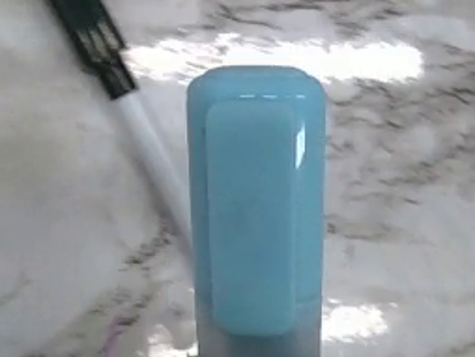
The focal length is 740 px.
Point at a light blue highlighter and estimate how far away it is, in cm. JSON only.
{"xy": [255, 116], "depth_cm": 11.7}
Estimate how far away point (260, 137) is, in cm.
11.8
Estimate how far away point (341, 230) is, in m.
0.24
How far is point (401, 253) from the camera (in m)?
0.25
